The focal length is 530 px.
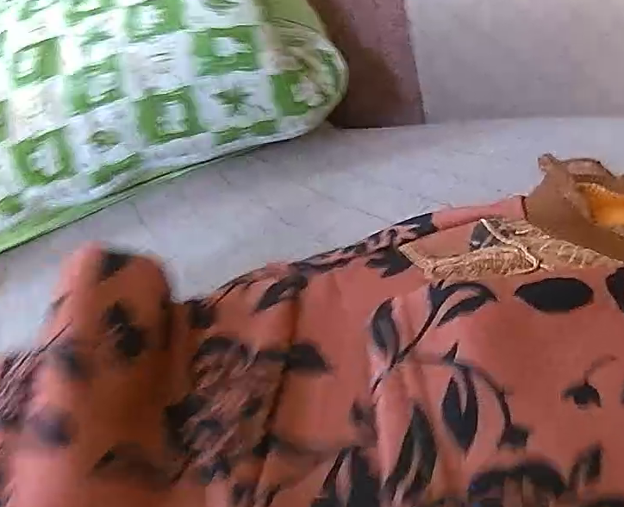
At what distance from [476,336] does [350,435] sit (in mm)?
70

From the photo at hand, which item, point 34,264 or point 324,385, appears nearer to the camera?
point 324,385

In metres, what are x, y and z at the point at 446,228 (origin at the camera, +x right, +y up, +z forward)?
(0.074, 0.015, 0.290)

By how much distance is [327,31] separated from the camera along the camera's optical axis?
47.5 centimetres

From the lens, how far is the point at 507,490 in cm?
15.6

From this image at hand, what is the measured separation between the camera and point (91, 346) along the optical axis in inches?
7.84

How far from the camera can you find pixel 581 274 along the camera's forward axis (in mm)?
231

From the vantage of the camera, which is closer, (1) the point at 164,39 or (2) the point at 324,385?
(2) the point at 324,385

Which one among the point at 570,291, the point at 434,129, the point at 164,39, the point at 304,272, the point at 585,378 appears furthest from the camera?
the point at 434,129

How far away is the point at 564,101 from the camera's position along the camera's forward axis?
448 millimetres

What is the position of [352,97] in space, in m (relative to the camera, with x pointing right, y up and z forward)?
(0.034, 0.148, 0.485)

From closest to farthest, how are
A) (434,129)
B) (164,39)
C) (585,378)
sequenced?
(585,378) < (164,39) < (434,129)

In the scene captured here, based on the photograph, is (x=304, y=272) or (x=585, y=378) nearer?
(x=585, y=378)

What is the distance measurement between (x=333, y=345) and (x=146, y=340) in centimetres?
8.3

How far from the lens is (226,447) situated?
19.2cm

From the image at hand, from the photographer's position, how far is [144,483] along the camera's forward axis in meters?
0.17

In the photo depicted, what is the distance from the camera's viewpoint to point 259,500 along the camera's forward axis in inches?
6.70

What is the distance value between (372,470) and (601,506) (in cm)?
8.2

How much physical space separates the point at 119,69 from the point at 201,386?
0.841 ft

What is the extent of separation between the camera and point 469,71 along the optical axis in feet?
1.49

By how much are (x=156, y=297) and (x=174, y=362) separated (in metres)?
0.03

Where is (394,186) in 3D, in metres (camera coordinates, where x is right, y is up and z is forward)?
(0.058, 0.049, 0.381)

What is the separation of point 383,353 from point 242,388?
0.06 m
